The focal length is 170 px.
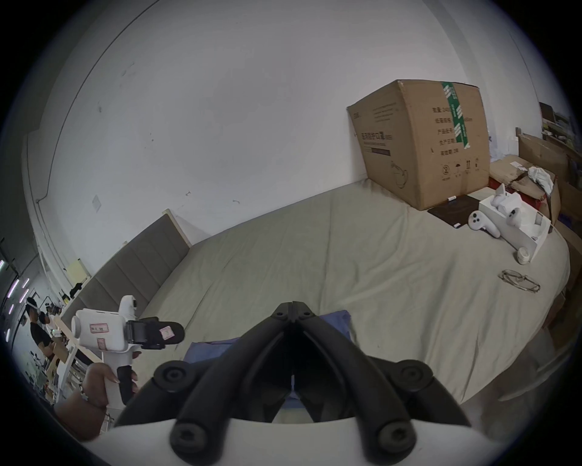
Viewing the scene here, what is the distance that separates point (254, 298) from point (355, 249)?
1.178 ft

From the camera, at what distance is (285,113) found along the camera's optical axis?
892mm

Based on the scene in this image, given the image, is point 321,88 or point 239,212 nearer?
point 321,88

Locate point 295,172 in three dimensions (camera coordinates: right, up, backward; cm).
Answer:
(3.1, 39.9, -108.0)

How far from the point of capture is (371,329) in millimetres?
298

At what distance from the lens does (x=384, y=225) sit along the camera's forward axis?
57.0 centimetres

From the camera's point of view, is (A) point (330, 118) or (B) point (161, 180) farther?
(B) point (161, 180)

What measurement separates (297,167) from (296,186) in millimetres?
131

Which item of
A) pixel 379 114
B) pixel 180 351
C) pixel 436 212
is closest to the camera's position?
pixel 180 351

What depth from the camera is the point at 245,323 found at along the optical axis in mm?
433

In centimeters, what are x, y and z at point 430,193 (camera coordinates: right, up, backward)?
(54.6, 15.6, -51.4)

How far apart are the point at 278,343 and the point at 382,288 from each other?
38.6cm

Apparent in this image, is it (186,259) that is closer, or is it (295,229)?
(295,229)

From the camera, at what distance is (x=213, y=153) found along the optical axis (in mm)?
1004

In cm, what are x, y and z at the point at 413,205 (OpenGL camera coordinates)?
(51.2, 11.6, -59.7)

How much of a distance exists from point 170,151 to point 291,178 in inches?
36.83

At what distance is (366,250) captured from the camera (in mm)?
502

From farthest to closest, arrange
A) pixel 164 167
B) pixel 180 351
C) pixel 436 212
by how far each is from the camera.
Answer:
pixel 164 167 → pixel 436 212 → pixel 180 351

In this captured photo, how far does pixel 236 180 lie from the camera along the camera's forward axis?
3.614 feet

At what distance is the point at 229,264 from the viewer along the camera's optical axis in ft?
2.511

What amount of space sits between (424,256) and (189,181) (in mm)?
1401

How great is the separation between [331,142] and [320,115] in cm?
18.8

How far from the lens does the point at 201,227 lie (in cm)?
127.5
